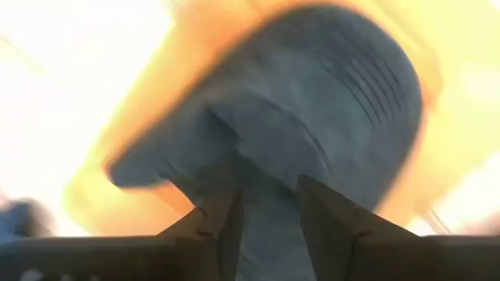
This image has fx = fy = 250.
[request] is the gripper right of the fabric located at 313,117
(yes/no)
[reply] no
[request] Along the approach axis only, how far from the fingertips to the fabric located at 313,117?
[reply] approximately 55 mm
